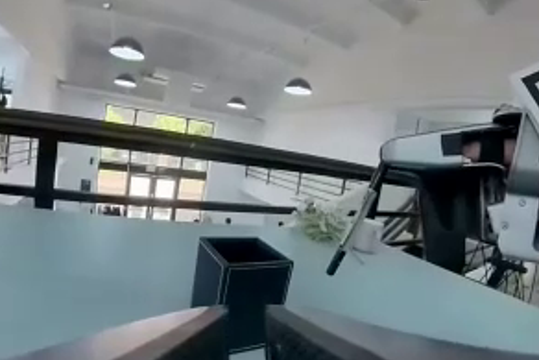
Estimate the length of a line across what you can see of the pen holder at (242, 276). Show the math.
Real size ≈ 15.1 cm
Edge pixels: (233, 353), (247, 236)
Apparent size = sqrt((247 - 233)^2 + (353 - 236)^2) = 118 px
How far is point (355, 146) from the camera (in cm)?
598.8
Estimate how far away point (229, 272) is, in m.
0.28
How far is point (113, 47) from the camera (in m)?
3.85
